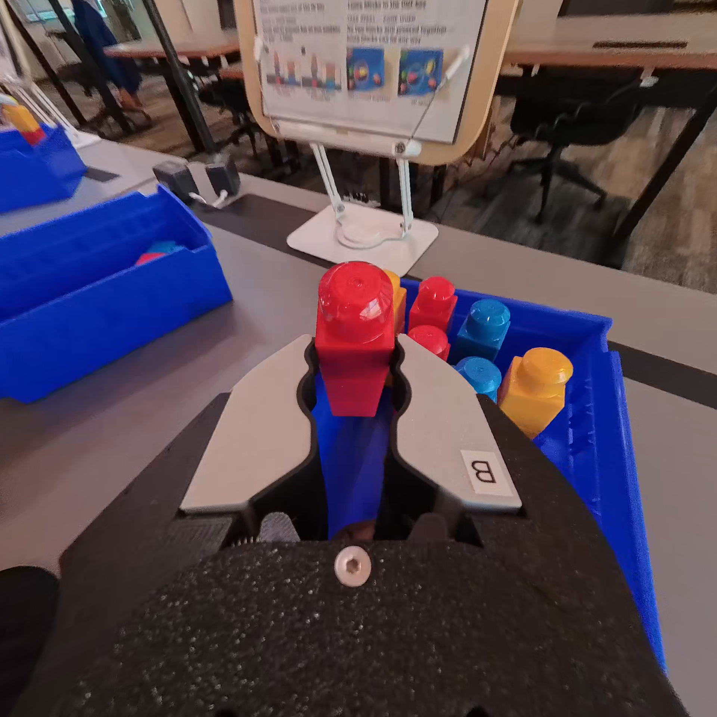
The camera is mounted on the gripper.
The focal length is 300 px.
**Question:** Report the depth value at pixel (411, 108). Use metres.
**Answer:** ~0.319m

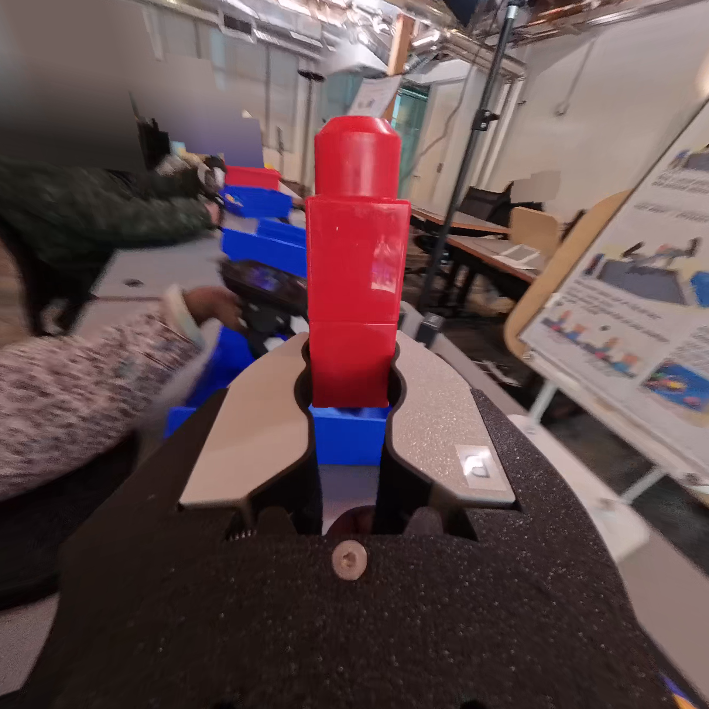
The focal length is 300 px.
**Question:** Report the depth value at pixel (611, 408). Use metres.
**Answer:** ~0.339m

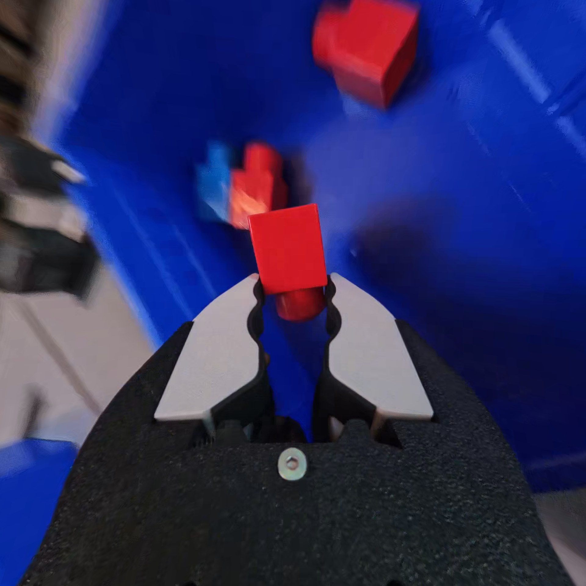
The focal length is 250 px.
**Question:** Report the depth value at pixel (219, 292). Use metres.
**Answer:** ~0.185m

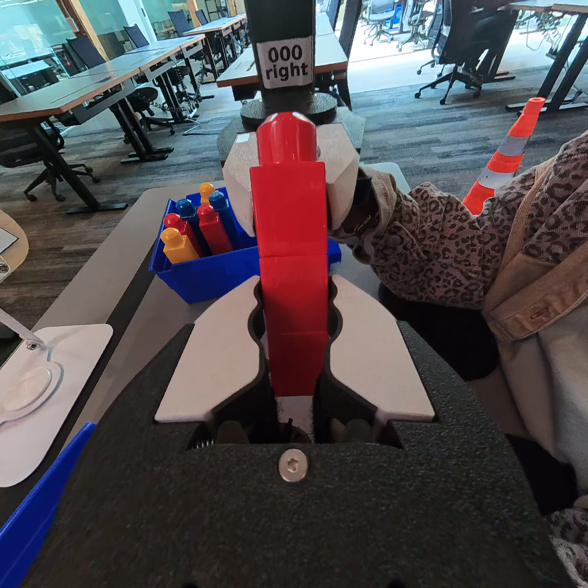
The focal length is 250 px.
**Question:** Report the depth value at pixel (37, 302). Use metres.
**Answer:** ~1.556m

